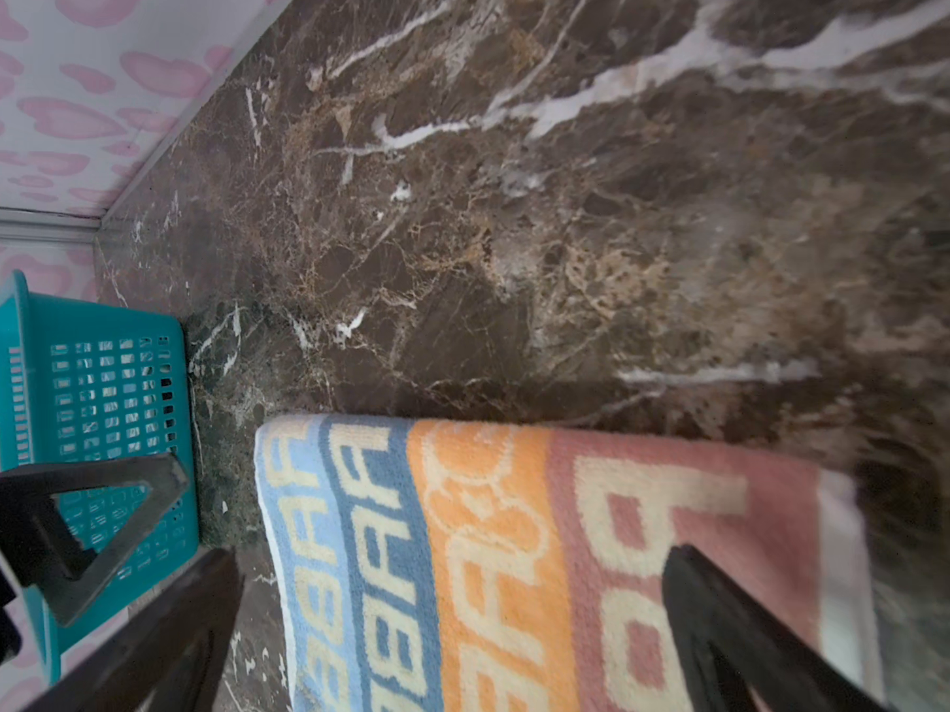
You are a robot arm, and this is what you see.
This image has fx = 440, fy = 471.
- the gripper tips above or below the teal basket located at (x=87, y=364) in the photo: below
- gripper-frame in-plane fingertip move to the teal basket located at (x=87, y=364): left 25.5cm, then down 7.9cm
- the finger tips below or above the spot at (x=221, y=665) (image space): above
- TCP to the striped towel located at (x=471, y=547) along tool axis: 4.9cm
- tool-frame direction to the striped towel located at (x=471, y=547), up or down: down
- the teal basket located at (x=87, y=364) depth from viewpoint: 31.3cm
